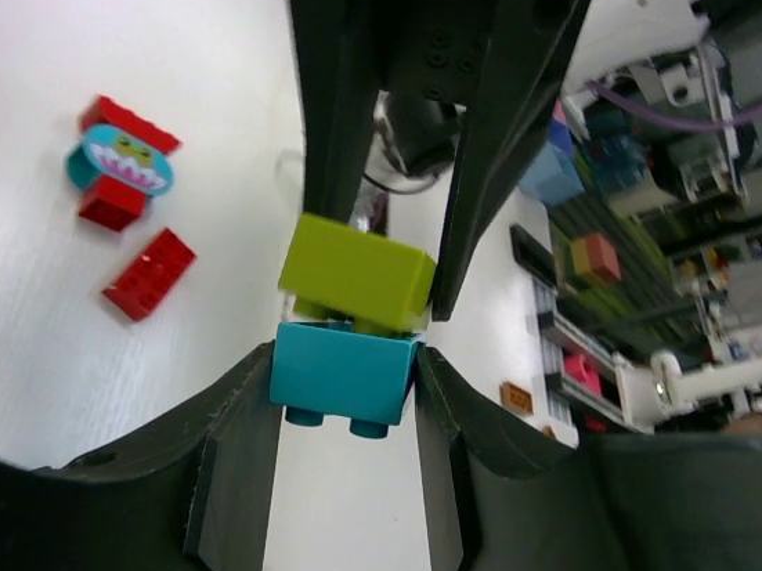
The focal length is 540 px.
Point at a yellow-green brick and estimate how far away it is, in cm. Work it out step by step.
Location: (371, 278)
Edges: (346, 314), (372, 233)
Apparent size = √((372 − 346)² + (314 − 233)²) = 85 px
Actual size ≈ 2.0 cm
Depth = focal length × actual size ÷ apparent size = 540 × 2.0 ÷ 85 = 12.7 cm
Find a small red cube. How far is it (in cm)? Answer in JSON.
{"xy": [112, 205], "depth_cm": 34.9}
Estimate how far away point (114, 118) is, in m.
0.37
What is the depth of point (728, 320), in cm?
270.1
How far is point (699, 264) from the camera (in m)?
5.34
